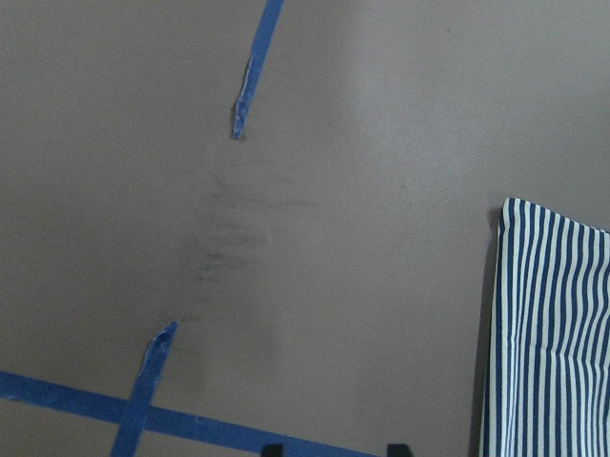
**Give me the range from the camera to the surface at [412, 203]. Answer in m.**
0.265 m or so.

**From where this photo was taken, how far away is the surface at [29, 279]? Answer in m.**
It's roughly 0.198 m from the lens.

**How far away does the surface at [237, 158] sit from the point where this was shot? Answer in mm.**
243 mm or so.

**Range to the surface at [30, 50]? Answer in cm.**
It's about 22.9 cm away.

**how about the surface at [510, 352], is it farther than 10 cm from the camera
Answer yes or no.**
Yes.

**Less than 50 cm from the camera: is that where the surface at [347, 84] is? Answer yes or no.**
Yes.

